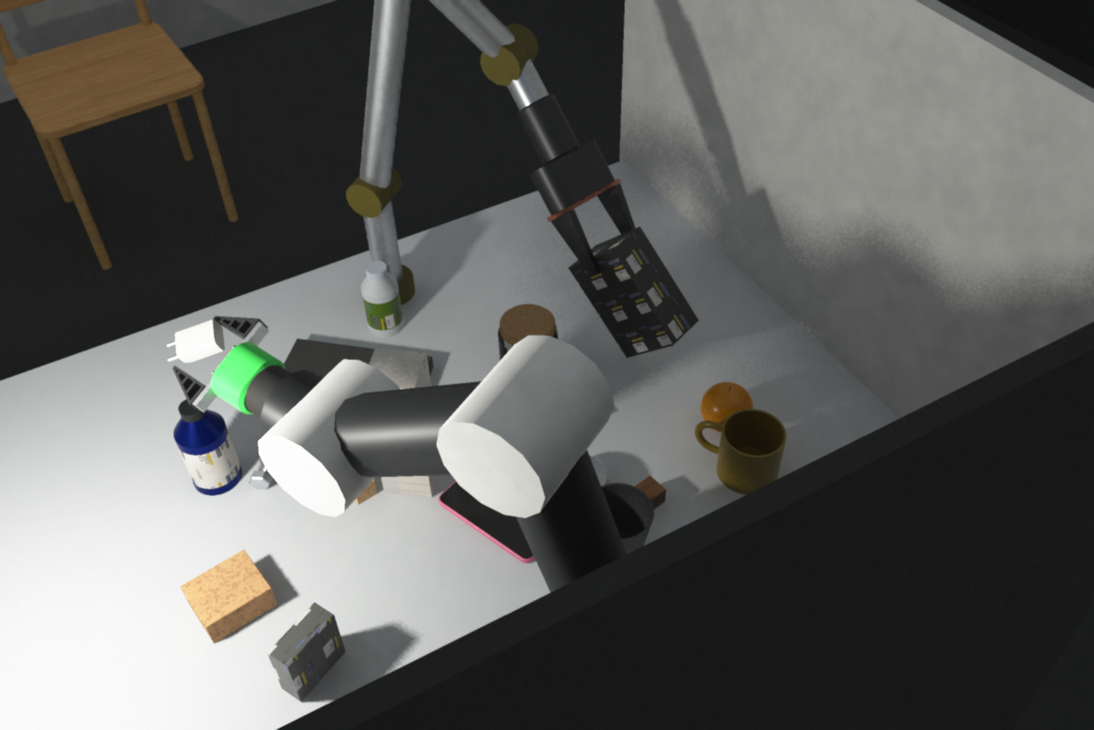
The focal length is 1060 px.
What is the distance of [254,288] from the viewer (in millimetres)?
2930

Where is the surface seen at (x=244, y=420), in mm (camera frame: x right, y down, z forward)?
(-424, 77, 1485)

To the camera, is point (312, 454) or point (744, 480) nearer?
point (312, 454)

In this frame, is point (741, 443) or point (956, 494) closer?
point (956, 494)

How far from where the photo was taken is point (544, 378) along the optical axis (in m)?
0.88

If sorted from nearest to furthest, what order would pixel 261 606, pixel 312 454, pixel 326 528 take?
pixel 312 454 → pixel 261 606 → pixel 326 528

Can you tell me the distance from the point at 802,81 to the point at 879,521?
2.547 ft

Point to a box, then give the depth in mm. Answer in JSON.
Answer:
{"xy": [229, 596], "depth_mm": 1242}

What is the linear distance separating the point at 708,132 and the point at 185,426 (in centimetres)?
87.3

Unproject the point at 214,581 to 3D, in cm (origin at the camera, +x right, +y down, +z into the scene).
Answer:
(-39.4, 25.6, 125.7)

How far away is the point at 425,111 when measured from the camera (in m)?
3.54

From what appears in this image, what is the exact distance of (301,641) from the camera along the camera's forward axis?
1149 mm

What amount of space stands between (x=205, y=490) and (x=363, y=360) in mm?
288

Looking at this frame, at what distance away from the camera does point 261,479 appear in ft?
4.53

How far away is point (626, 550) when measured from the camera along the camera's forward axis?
1258 millimetres

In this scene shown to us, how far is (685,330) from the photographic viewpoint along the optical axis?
1.42 m

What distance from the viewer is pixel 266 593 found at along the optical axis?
1249mm

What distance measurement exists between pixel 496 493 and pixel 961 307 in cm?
68.2
